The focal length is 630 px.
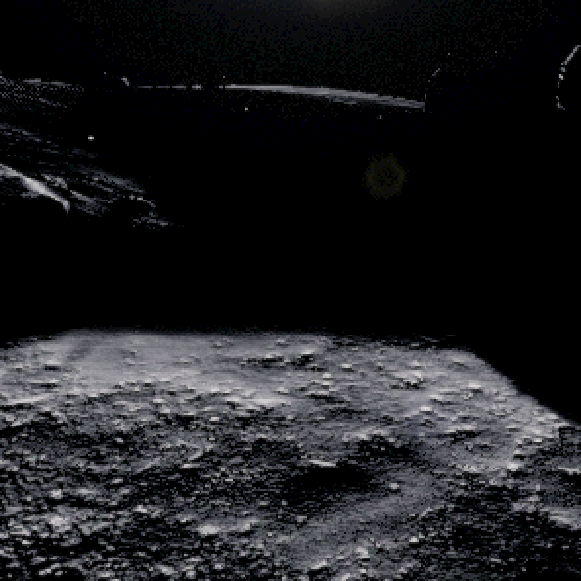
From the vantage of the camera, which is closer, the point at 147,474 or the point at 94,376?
the point at 147,474

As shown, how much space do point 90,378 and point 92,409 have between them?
1.43 ft

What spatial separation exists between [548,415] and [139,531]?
2.42 m

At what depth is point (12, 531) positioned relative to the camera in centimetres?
284

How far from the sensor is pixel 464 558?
2.61 m

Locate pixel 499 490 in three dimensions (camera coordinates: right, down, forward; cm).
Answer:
(106, 102, 302)

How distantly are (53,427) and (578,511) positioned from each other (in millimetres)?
2693

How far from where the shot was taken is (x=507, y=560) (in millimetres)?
2596

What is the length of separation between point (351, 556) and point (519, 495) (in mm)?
940

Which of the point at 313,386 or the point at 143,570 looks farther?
the point at 313,386

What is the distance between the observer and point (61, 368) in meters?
4.23

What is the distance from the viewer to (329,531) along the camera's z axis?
110 inches

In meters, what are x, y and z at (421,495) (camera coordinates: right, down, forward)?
(0.65, 1.02, 2.99)

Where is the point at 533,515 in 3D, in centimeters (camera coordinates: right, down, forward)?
(117, 110, 285)

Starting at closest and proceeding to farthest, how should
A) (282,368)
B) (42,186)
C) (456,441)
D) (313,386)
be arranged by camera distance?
(456,441) → (313,386) → (282,368) → (42,186)

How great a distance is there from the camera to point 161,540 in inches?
109

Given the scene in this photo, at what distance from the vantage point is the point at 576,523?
9.15 feet

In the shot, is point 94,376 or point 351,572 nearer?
point 351,572

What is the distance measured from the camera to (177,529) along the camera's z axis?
282 centimetres

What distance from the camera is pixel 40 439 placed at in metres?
3.43

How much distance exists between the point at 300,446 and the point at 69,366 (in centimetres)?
171

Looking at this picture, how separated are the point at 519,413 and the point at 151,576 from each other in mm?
2286

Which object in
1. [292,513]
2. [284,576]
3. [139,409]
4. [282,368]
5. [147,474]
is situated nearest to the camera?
[284,576]
